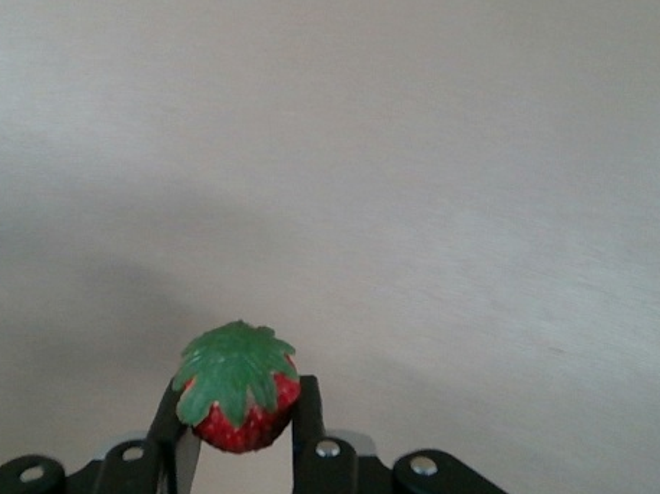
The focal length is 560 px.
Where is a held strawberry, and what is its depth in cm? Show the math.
Location: (237, 389)
Endpoints: (208, 443), (263, 327)
Span in the image = √((263 − 208)² + (443 − 327)²) = 128 px
Physical span ≈ 3.4 cm
Depth = focal length × physical span ÷ span in the image = 560 × 3.4 ÷ 128 = 14.9 cm
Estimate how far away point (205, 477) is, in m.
0.24
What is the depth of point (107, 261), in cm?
24.5
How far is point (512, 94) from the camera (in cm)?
24.1
